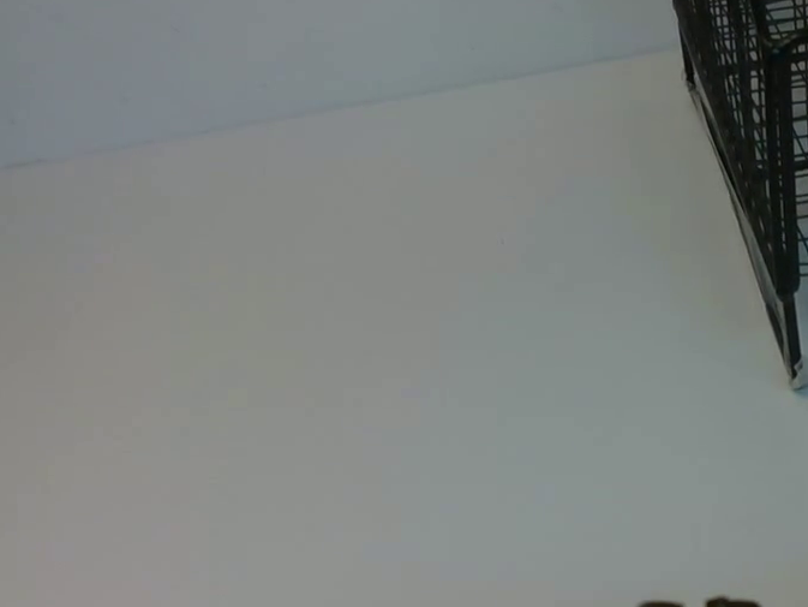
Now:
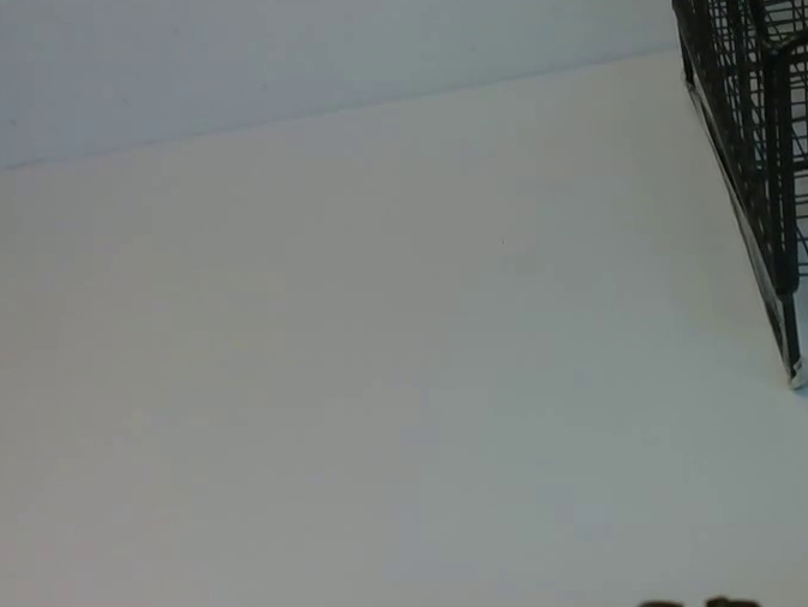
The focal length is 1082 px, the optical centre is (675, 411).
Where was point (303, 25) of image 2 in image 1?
[302, 25]
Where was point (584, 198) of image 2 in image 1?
[584, 198]
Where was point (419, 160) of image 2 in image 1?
[419, 160]
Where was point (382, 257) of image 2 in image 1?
[381, 257]
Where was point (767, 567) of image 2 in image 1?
[767, 568]
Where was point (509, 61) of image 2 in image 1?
[509, 61]
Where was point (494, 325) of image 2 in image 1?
[493, 325]
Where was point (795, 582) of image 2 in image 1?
[796, 584]
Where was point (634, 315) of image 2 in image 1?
[634, 315]
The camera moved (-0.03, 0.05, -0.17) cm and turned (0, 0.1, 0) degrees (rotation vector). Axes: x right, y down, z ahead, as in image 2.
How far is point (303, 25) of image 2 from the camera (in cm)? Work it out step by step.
In image 1: (302, 25)
Lens distortion: small
With the camera's turn undone = (302, 25) rotated by (0, -0.1, 0) degrees = (300, 25)
Shift in x = 300 − 303 = -3 px, too small to triangulate
Depth ≈ 52.6 cm
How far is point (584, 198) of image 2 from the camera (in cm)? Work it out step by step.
In image 1: (584, 198)
Lens distortion: small
With the camera's turn undone = (584, 198) rotated by (0, -0.1, 0) degrees = (582, 198)
Shift in x = 582 − 584 = -2 px, too small to triangulate
Depth ≈ 46.4 cm
